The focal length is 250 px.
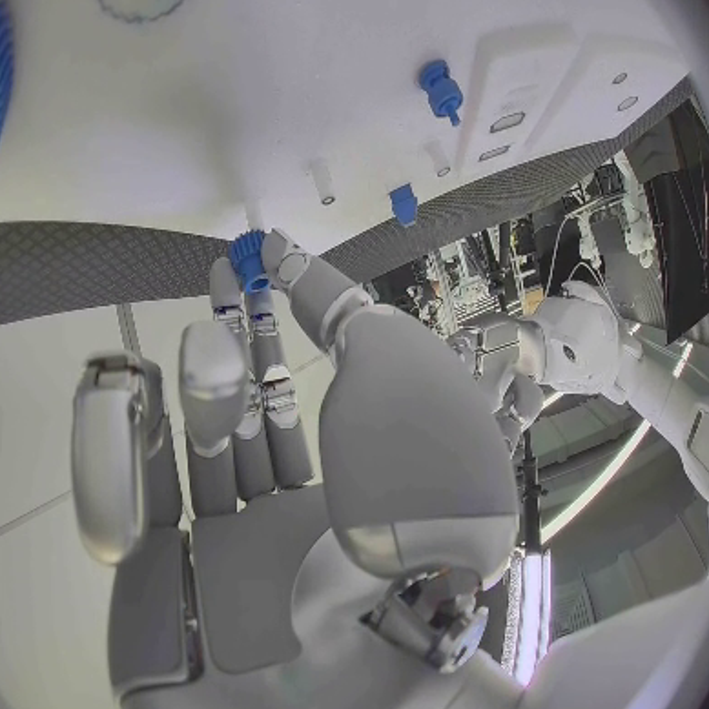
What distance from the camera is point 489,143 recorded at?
0.136m

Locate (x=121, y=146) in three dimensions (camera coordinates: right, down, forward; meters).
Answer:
(-0.076, -0.056, 0.046)

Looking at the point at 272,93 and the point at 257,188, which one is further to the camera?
the point at 257,188

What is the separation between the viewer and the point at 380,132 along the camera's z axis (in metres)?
0.109

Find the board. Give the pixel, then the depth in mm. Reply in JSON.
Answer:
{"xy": [252, 71], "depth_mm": 52}

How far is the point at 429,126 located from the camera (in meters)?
0.114

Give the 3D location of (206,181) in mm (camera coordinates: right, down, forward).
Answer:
(-66, -65, 89)

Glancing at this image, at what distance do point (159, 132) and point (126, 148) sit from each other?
0.043 feet

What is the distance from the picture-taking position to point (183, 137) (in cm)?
6.0

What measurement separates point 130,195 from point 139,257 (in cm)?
7.1

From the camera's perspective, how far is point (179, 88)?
4.3cm

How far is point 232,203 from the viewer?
0.379ft

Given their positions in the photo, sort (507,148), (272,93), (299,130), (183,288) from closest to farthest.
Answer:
(272,93), (299,130), (507,148), (183,288)

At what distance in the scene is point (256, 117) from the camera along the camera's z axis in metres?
0.070

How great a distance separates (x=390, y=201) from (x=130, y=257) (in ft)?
0.697

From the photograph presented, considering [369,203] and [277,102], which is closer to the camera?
[277,102]

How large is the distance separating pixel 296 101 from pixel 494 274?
0.786m

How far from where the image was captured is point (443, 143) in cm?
13.3
